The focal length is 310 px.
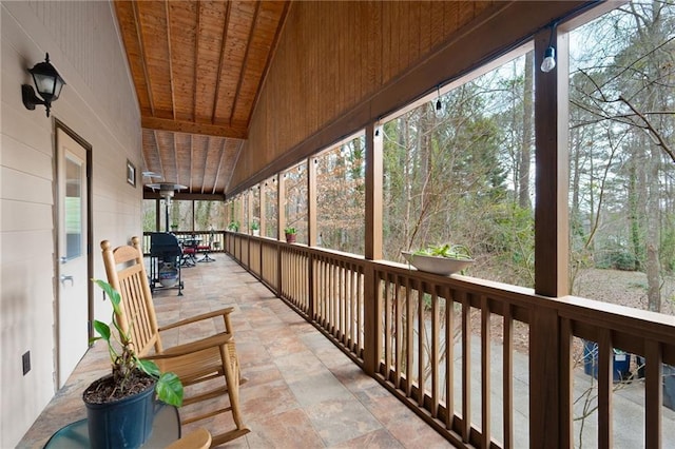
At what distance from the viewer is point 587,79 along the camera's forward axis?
1.78 meters

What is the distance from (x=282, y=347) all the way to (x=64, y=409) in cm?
168

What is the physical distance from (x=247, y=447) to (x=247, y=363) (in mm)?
1091

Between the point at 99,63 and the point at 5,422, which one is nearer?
the point at 5,422

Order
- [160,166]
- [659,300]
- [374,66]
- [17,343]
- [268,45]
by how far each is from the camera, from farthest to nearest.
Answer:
[160,166] > [268,45] > [374,66] > [17,343] > [659,300]

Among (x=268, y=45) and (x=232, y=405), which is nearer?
(x=232, y=405)

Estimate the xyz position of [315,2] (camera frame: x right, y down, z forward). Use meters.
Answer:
(-0.27, -2.80, 3.95)

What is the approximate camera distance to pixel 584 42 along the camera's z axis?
1752 millimetres

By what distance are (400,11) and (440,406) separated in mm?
2752

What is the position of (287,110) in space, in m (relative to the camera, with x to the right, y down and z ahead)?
(-0.82, -1.88, 5.16)

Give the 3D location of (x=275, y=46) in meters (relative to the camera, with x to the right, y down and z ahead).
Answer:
(-1.17, -3.37, 5.94)

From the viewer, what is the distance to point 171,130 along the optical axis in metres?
7.80

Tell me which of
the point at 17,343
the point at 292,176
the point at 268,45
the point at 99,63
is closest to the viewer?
the point at 17,343

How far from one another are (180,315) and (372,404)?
3.17 m

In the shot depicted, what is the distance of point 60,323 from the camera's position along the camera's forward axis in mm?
2484

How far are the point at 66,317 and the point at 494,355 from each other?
12.5 ft

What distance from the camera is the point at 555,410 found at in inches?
53.2

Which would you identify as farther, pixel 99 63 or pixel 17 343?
pixel 99 63

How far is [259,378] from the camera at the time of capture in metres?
2.55

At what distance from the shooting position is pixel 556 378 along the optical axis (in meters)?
1.35

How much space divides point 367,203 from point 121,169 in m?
4.64

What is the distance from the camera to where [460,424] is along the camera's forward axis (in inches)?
73.6

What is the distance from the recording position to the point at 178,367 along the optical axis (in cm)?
187
